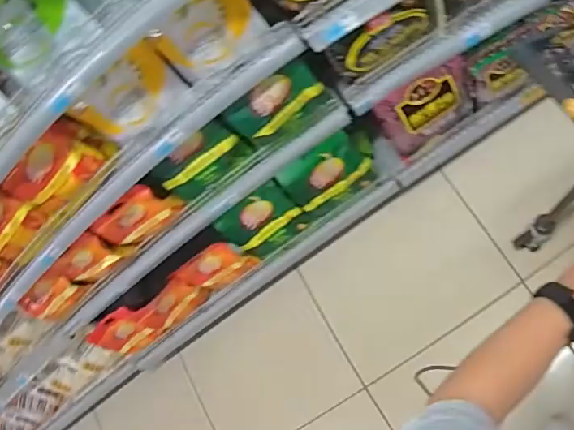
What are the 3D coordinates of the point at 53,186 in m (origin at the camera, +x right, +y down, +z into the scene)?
(-0.588, -0.066, 1.143)

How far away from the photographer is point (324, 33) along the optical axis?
1.051 m

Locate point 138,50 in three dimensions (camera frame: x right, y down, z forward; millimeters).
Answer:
(-342, -343, 1018)

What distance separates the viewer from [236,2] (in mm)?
963

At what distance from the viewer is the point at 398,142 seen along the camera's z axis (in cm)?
142.9

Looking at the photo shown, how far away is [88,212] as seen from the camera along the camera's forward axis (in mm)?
1258

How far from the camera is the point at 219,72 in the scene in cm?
109.4

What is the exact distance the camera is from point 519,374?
15.51 inches

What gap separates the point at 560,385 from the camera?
1.249 meters

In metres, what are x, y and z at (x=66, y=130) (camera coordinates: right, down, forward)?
(-0.521, -0.184, 1.066)

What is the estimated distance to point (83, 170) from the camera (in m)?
1.149

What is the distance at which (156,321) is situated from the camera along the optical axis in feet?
5.409
